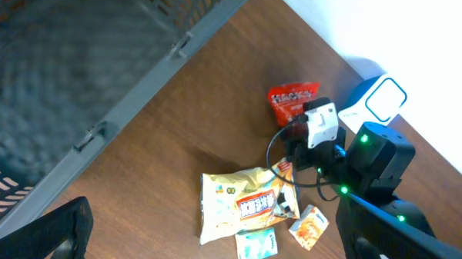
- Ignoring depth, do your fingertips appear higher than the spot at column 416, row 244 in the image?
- Yes.
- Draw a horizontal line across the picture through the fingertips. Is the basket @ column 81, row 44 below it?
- No.
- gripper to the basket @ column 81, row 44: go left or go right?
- Left.
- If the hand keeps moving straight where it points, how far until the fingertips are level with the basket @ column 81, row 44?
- 14.6 in.
